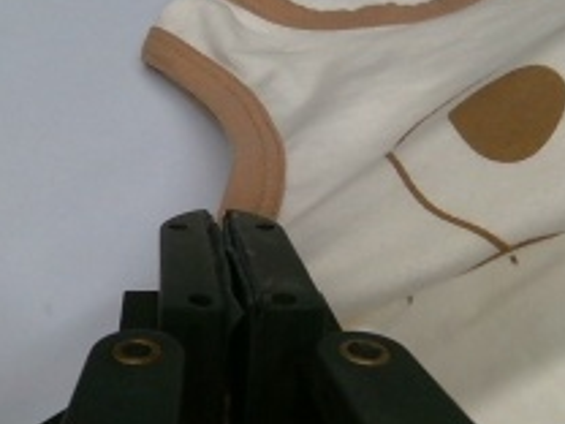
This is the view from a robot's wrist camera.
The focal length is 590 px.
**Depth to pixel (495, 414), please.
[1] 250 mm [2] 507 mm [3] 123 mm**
3

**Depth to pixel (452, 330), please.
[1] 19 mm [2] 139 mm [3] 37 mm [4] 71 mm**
2

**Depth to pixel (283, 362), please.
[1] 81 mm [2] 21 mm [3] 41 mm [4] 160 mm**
1

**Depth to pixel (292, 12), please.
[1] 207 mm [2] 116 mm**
1

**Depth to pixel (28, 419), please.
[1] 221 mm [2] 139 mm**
2

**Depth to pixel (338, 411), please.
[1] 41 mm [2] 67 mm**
2

